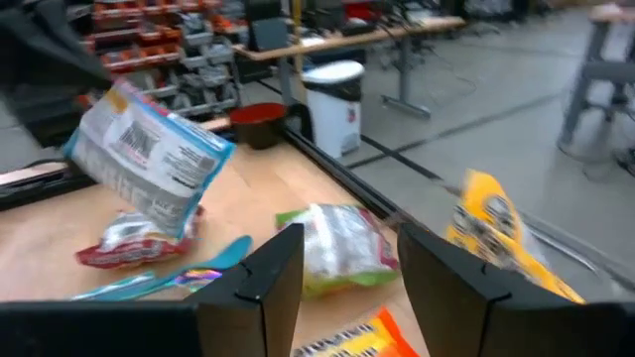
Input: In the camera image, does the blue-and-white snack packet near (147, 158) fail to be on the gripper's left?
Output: no
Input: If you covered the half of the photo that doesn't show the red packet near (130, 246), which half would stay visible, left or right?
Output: left
